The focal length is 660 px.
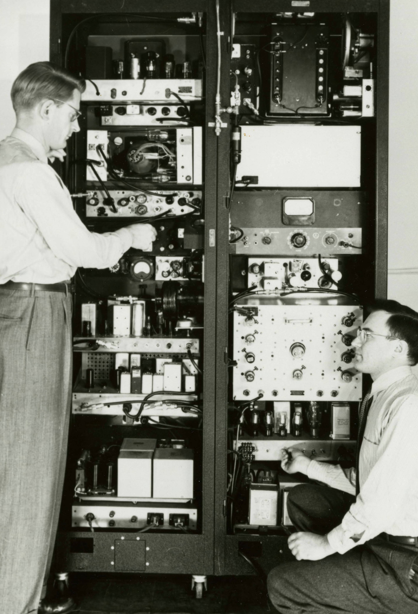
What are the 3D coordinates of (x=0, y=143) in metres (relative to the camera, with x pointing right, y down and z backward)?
(-0.72, -0.56, -2.28)

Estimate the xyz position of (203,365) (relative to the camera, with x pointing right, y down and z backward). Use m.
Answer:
(-0.02, 0.22, -2.55)

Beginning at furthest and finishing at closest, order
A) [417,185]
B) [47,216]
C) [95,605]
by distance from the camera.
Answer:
[417,185], [95,605], [47,216]

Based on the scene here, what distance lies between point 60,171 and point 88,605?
5.53 feet

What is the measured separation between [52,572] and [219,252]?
141 centimetres

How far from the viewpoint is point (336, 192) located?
2697 millimetres

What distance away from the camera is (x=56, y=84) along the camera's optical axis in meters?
2.25

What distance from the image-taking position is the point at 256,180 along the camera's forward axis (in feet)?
8.66

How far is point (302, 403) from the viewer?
9.59 feet

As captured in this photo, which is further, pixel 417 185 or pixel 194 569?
pixel 417 185

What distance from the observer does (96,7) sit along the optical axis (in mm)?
2480

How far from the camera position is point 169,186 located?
9.25 ft

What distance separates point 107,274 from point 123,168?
0.53 meters

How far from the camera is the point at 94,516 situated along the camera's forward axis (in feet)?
8.98

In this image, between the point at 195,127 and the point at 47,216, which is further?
the point at 195,127

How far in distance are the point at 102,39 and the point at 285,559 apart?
2353mm

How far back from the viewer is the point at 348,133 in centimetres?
263

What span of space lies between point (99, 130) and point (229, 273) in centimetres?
85

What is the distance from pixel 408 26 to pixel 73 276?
2.01m

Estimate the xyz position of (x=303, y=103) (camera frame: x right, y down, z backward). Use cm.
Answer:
(39, -84, -268)

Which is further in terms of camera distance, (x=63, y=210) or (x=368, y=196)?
(x=368, y=196)

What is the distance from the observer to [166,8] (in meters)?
2.47

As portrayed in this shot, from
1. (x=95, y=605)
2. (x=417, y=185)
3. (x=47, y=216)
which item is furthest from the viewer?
(x=417, y=185)
